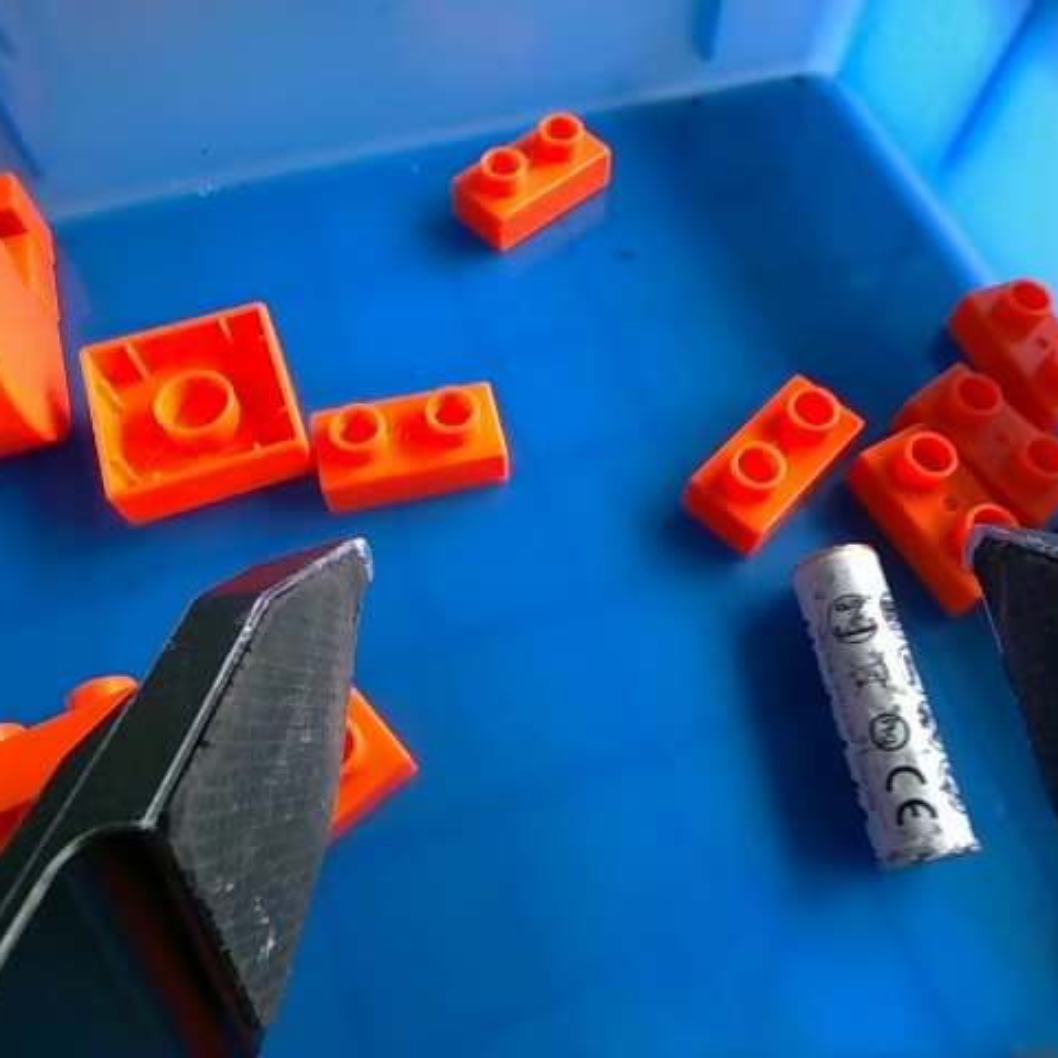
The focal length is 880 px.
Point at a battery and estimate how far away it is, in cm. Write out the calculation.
Pixel: (918, 816)
Edge pixels: (824, 552), (930, 858)
Size in pixels = sqrt((930 - 824)^2 + (858 - 552)^2) = 324 px
Physical size: about 4.7 cm
Depth = focal length * physical size / size in pixels = 880 * 4.7 / 324 = 12.8 cm
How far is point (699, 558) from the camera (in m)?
0.151
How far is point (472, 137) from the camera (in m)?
0.191
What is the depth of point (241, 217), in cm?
17.6
